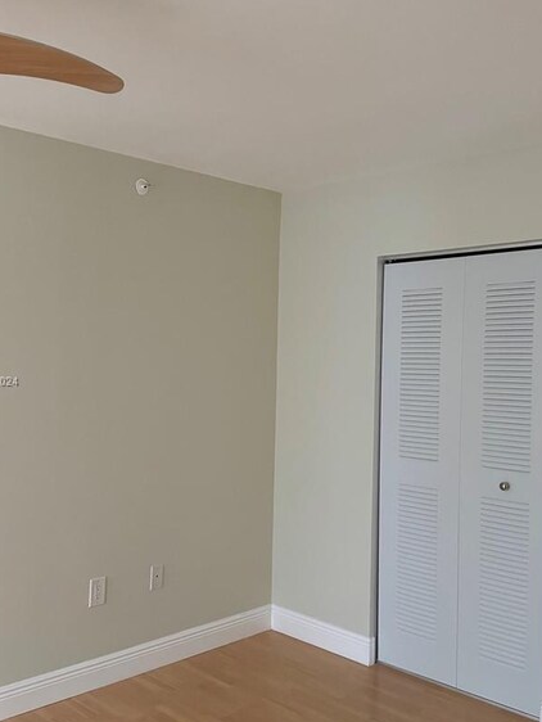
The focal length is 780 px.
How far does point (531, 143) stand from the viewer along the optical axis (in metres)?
3.14

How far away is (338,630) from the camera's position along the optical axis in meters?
3.85

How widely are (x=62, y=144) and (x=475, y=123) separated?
1.64 m

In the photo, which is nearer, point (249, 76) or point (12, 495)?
point (249, 76)

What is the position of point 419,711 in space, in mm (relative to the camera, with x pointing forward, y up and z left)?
(3244, -1463, -620)

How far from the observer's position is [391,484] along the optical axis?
3.71 metres

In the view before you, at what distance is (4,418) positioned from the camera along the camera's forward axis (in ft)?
10.1

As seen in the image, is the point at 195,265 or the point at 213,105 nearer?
the point at 213,105

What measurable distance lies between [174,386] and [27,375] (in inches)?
29.6

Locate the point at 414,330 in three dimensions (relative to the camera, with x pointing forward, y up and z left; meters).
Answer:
(3.62, 0.14, -0.66)

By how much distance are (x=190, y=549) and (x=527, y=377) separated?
1.75 m

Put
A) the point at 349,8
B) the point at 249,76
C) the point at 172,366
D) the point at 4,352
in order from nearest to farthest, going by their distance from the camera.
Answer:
1. the point at 349,8
2. the point at 249,76
3. the point at 4,352
4. the point at 172,366

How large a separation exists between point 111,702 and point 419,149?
264 centimetres

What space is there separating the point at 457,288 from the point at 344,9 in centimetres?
170

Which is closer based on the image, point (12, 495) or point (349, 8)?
point (349, 8)

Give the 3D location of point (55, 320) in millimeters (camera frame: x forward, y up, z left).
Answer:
(3222, 166, 886)

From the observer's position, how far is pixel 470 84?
2487mm

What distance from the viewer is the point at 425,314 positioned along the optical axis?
3.58m

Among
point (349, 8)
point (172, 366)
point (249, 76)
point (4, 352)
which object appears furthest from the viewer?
point (172, 366)

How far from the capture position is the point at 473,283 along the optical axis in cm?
341

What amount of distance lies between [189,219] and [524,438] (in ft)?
5.94

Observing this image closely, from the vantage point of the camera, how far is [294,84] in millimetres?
2520

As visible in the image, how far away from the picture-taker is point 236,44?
7.28 feet
